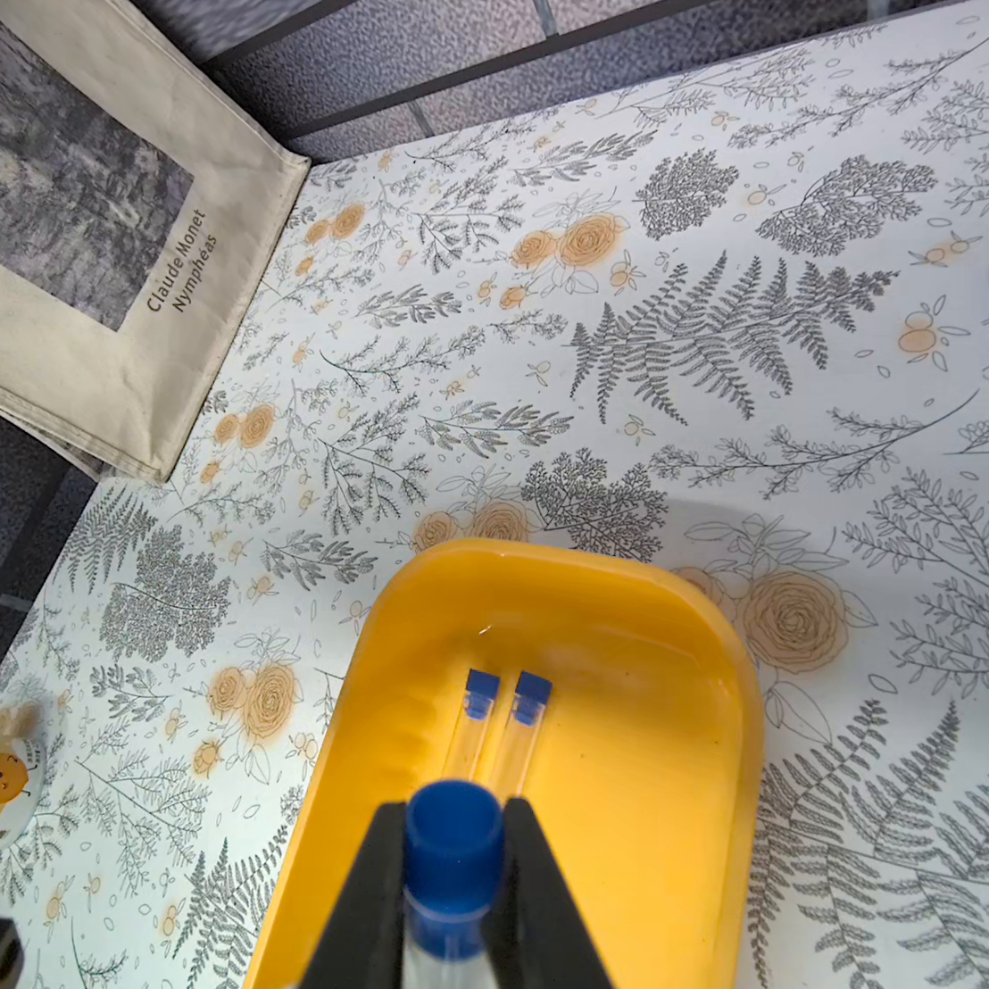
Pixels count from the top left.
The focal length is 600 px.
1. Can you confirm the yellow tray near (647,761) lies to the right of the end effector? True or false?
True.
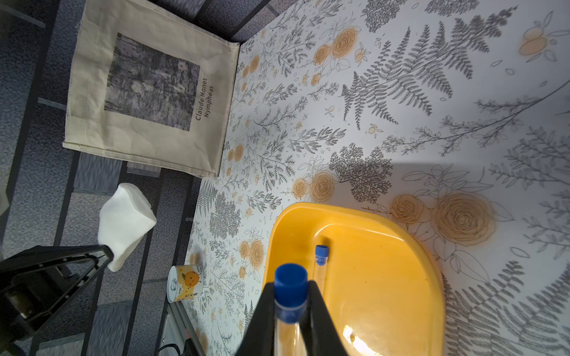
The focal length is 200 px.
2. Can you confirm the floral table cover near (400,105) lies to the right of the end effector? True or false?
True.
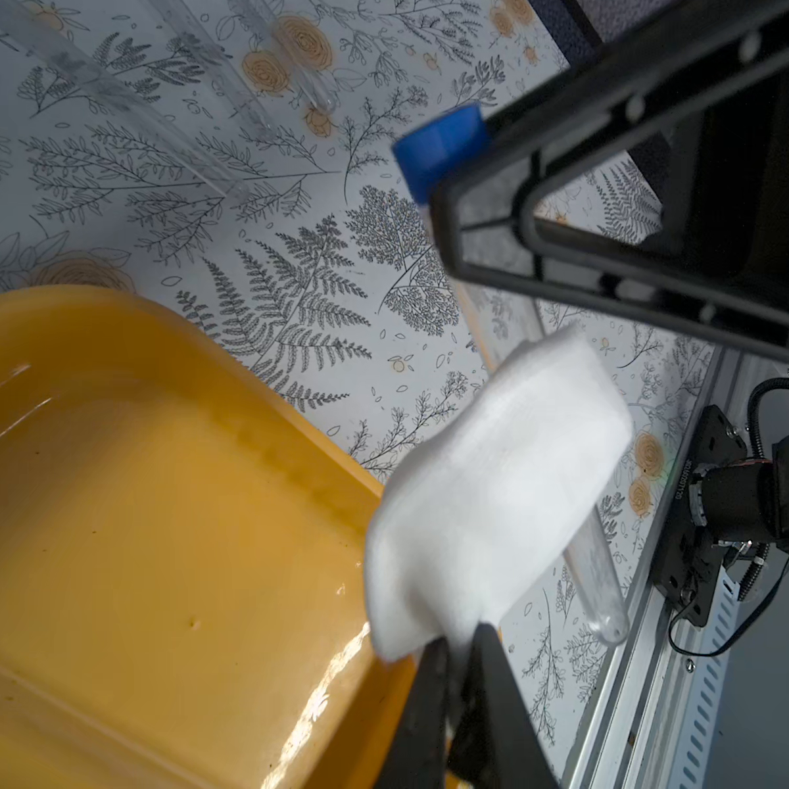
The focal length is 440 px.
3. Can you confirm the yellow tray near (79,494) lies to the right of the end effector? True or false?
False.
